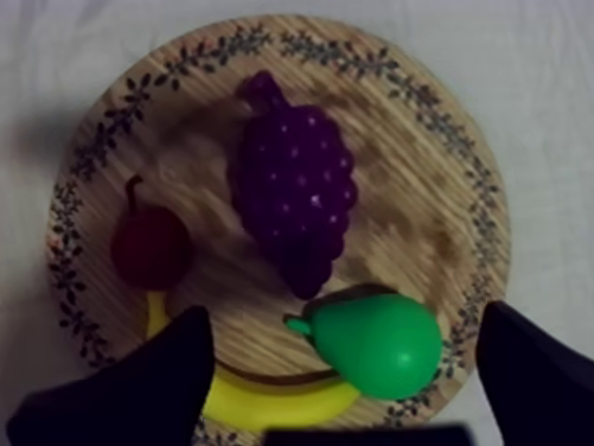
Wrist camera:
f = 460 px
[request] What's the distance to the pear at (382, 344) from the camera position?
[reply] The camera is 0.259 meters from the pear at (382, 344).
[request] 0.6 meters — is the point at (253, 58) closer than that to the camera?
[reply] yes
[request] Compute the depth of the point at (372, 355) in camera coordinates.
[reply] Depth: 0.260 meters.
